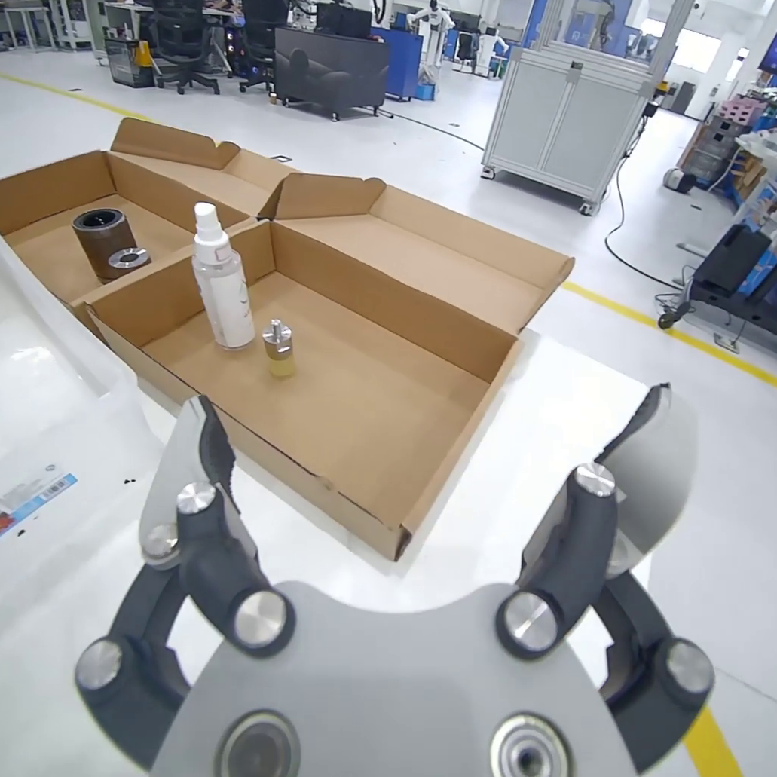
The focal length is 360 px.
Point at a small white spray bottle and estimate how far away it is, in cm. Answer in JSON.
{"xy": [218, 267], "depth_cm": 29.5}
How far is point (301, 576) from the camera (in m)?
0.24
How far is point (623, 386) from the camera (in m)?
0.42
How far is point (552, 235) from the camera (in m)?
2.12
